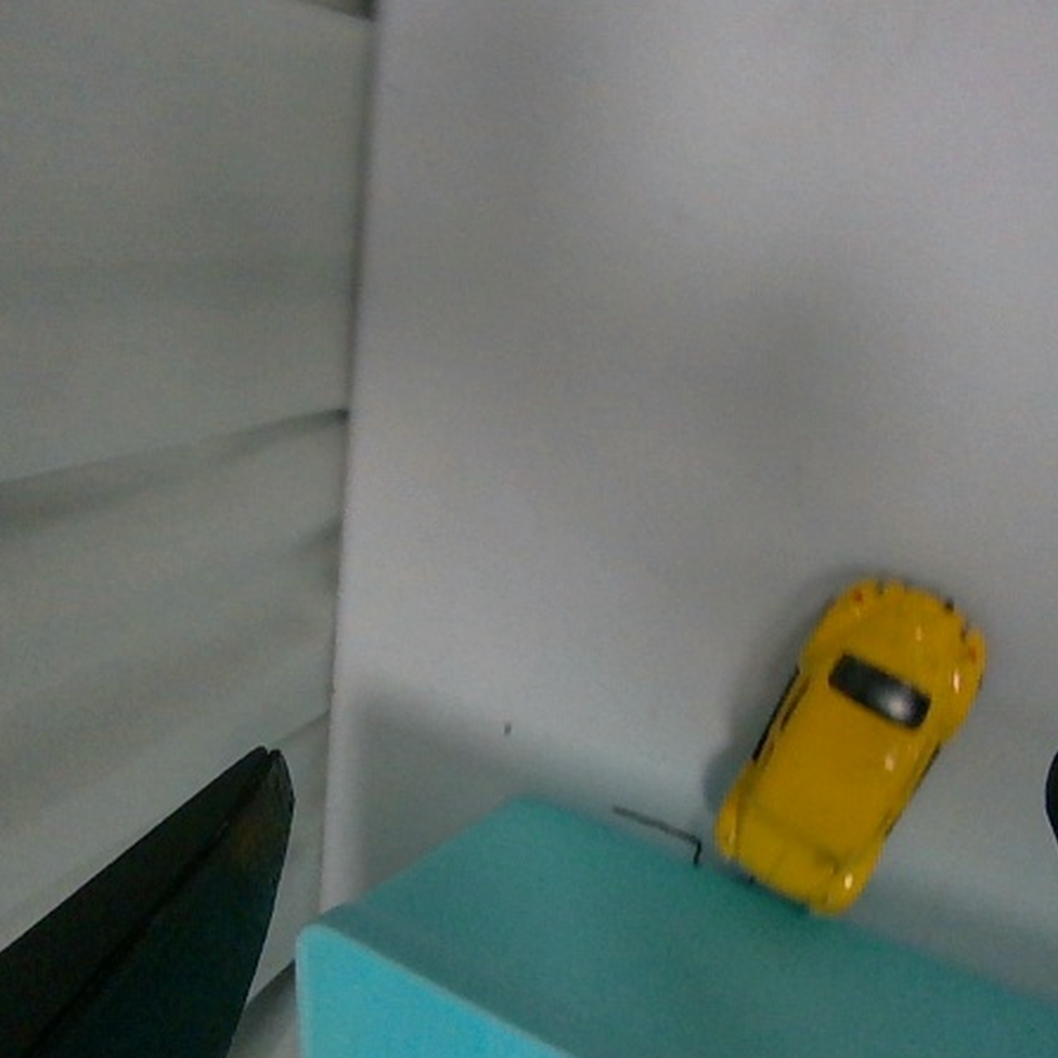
(1) If this photo were printed on thin paper and viewed from the front, which side would the yellow toy car be on, right or left?
Solution: Right.
(2) Would a gripper starting at the left edge of the image have less or more risk of hitting the yellow toy car than one at the right edge?
Solution: Less.
